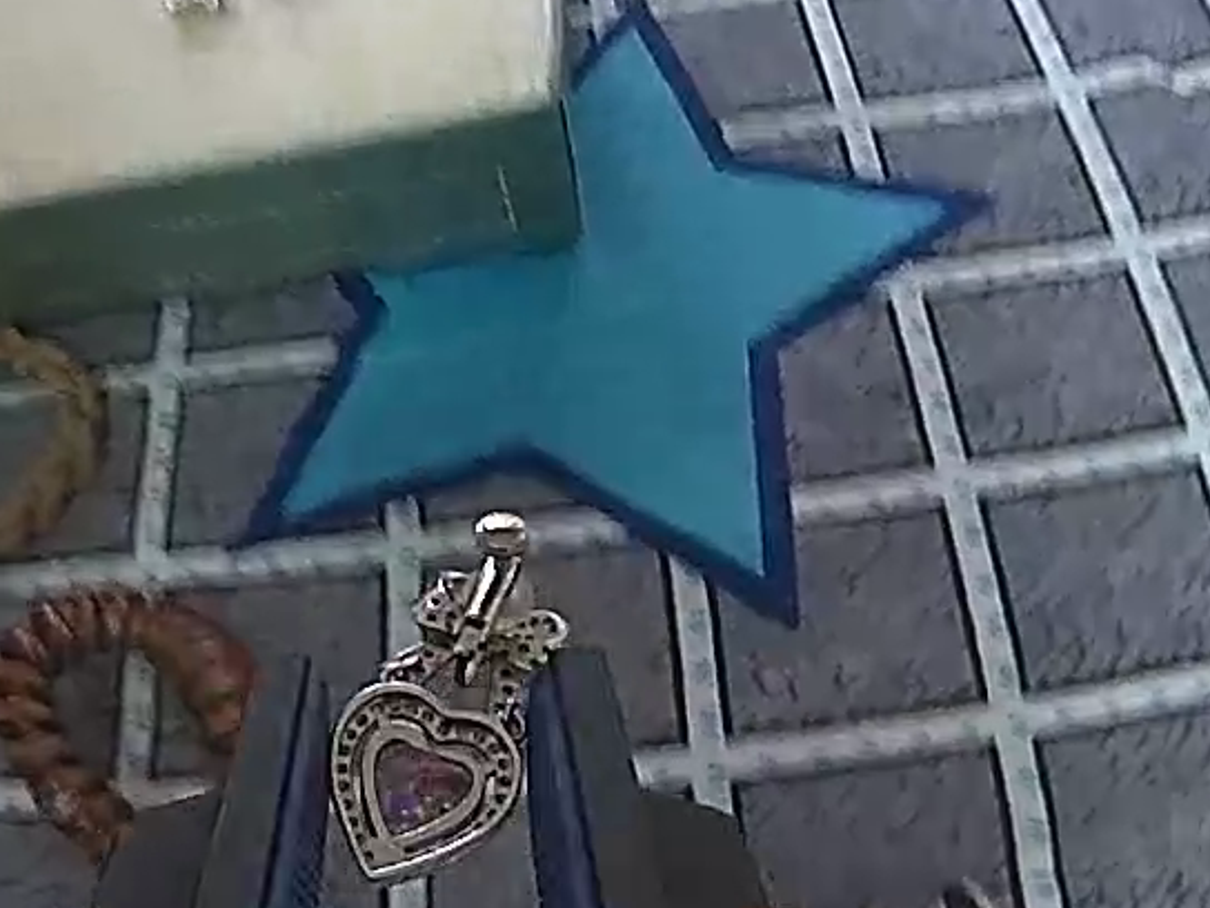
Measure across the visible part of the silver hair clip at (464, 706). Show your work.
True span ~ 3.1 cm
Opposite edges: (357, 861), (534, 608)
Apparent span = sqrt((534 - 357)**2 + (861 - 608)**2) = 309 px
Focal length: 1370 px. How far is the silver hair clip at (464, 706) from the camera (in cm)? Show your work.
Depth = focal length * true span / apparent span = 1370 * 3.1 / 309 = 13.7 cm
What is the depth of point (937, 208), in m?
0.229
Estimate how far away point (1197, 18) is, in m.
0.240
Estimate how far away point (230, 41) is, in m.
0.294
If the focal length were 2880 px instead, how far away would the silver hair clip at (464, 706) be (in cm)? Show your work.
Depth = focal length * true span / apparent span = 2880 * 3.1 / 309 = 28.9 cm
